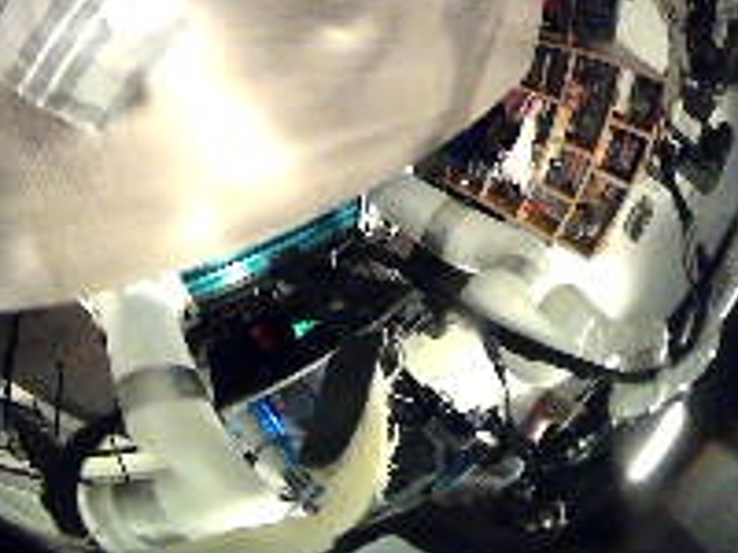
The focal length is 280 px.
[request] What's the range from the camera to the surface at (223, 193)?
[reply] 0.197 m
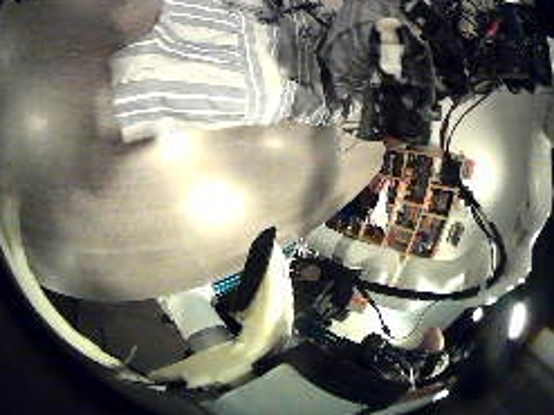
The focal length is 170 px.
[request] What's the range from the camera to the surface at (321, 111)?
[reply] 0.249 m
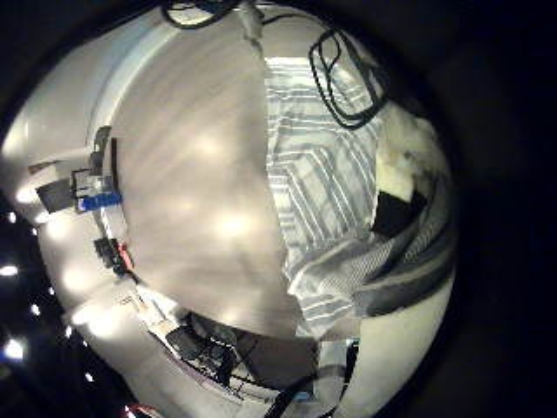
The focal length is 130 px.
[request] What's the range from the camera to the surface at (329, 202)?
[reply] 0.142 m
